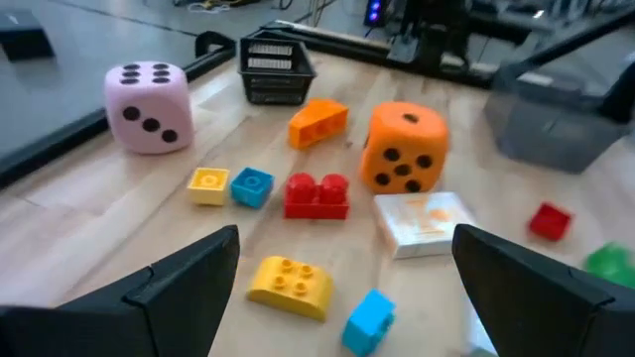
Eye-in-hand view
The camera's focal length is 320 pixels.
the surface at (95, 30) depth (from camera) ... 2.97 m
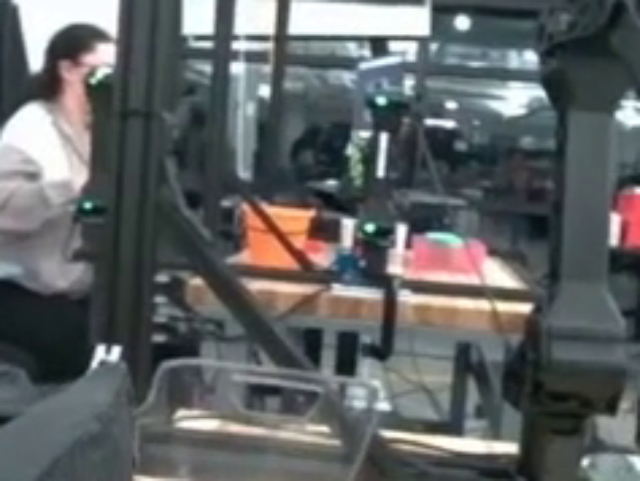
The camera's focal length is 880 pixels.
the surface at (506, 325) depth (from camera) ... 1.71 m
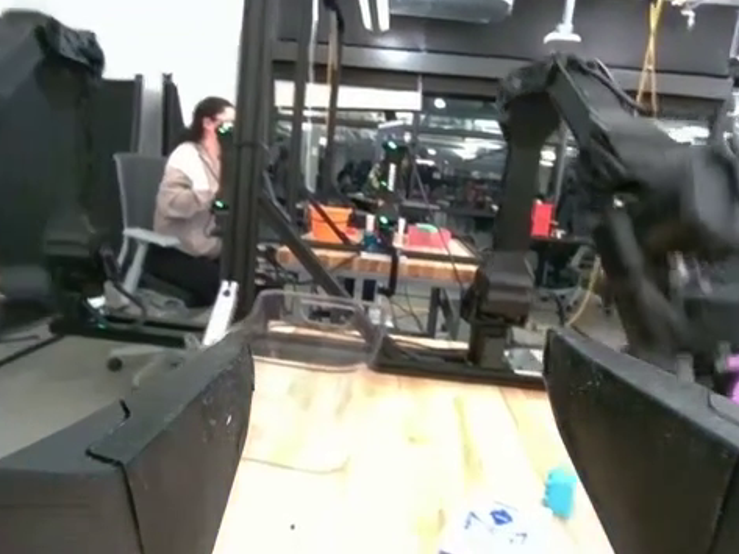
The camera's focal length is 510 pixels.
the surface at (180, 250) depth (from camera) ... 2.24 m
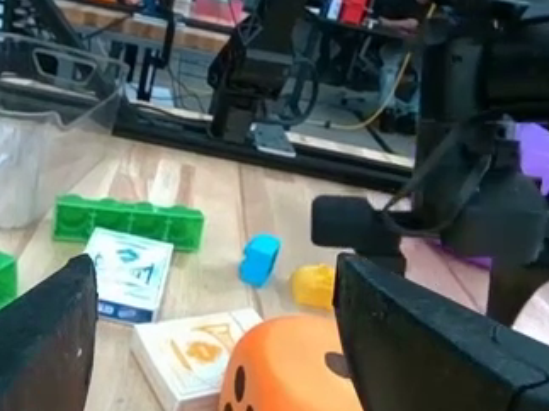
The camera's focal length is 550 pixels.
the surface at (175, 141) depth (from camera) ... 0.70 m
